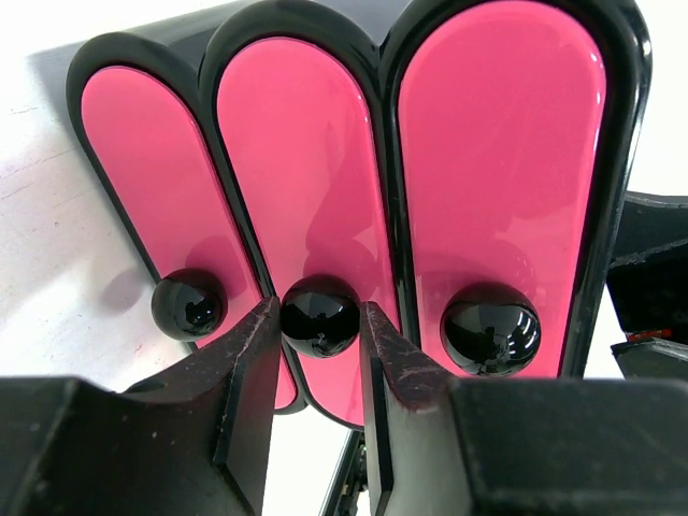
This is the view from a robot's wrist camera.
Q1. How far off is point (245, 98) from whoever took this picture in centimeters? Leave out the unit.
A1. 13

Q2. Straight-line distance, point (126, 325) to point (430, 339) in centimeters? Leave out the unit.
A2. 13

Q3. Depth ordering question: point (89, 297) in front of point (324, 388) relative to the camera?
A3. Yes

Q4. Tell me which of point (430, 339) and point (126, 325) is more distant from the lens.
A4. point (126, 325)

Q5. point (411, 315) further than 20 cm from cam
A5. No

